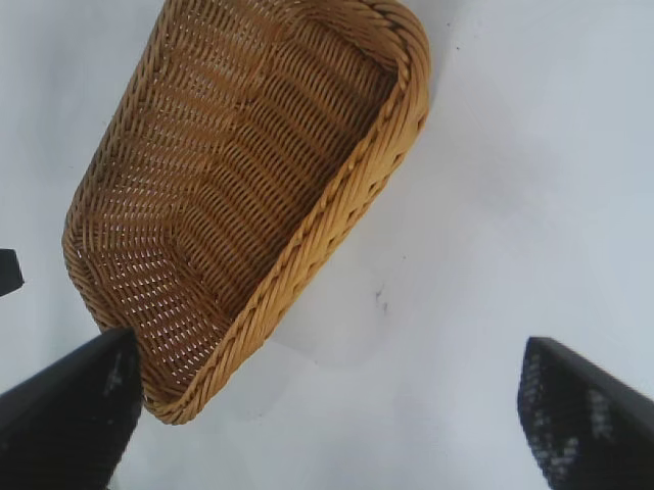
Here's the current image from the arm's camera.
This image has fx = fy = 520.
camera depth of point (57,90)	52.4 cm
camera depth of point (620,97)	25.6 cm
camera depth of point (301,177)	35.1 cm
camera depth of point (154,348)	34.4 cm
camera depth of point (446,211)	29.8 cm
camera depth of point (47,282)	54.6 cm
